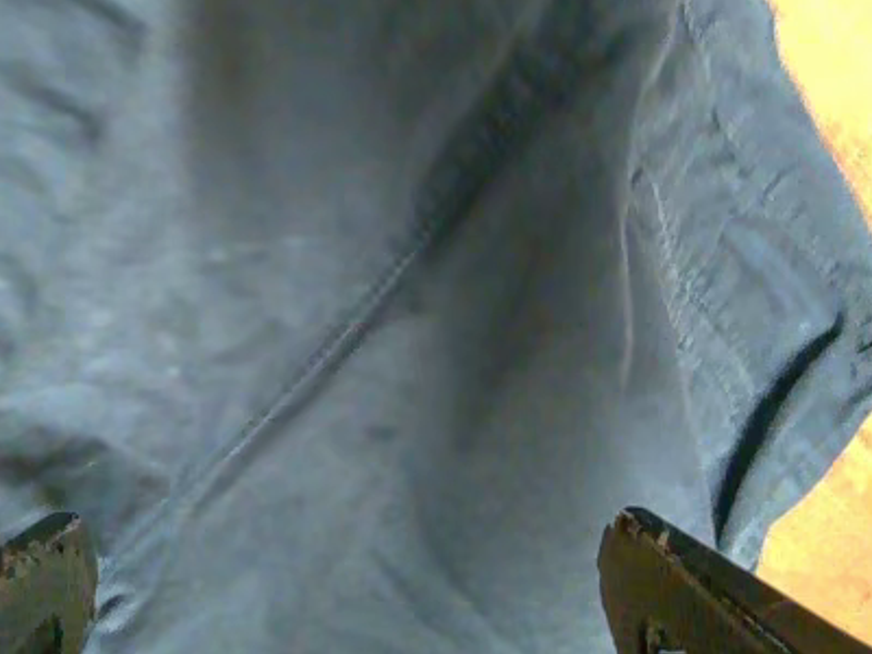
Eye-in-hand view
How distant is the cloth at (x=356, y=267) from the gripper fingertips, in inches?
4.6
